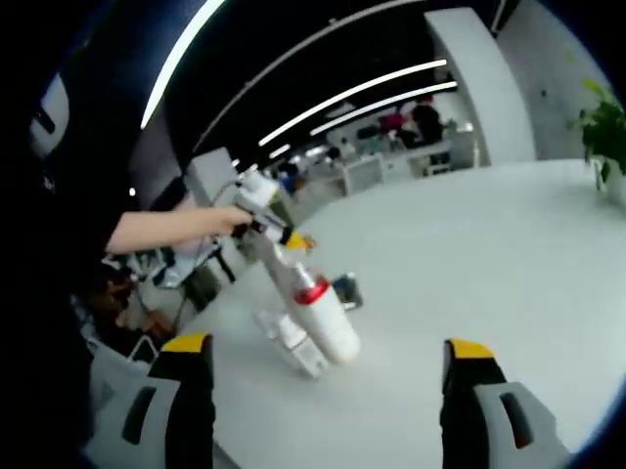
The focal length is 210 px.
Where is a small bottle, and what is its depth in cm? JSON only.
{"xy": [318, 312], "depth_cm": 21.0}
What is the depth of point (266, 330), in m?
0.230
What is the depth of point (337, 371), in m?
0.242
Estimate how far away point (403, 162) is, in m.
2.102
